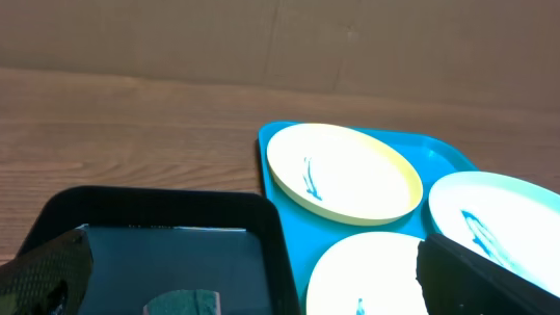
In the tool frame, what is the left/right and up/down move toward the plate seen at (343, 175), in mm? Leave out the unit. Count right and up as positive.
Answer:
(108, -164)
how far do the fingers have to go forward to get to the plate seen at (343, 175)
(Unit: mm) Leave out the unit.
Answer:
282
